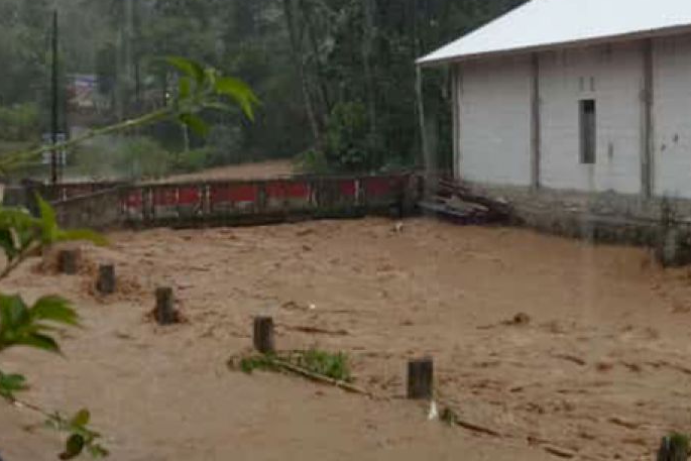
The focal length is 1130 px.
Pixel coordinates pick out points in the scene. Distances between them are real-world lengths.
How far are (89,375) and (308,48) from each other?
32.1 metres

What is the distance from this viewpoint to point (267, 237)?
72.3 feet

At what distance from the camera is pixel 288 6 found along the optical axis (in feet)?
111

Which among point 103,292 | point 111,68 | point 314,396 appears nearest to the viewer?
point 314,396

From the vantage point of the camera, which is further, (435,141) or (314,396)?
(435,141)

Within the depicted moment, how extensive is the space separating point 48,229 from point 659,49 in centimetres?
1764

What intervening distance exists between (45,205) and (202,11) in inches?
1732

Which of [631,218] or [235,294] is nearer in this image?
[235,294]

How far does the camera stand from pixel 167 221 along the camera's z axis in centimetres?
2266

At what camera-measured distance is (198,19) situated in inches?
1761

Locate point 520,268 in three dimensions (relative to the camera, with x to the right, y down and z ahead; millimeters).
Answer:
(2828, 623, 18189)

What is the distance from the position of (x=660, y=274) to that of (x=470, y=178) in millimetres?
8222

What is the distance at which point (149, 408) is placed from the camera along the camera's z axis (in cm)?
853

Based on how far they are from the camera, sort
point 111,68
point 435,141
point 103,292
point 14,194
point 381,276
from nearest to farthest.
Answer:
point 103,292, point 381,276, point 14,194, point 435,141, point 111,68

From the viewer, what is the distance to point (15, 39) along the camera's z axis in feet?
144

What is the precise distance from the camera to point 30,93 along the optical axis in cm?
4385

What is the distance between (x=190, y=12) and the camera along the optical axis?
4478cm

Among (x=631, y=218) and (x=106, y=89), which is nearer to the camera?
(x=631, y=218)

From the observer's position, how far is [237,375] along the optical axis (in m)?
9.63

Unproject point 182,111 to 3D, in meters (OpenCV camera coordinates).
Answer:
(-0.32, -0.23, 2.21)

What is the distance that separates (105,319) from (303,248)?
853 cm

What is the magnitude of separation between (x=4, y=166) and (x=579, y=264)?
1632cm

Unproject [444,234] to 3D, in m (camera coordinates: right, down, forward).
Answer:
(1.97, 0.08, 22.38)
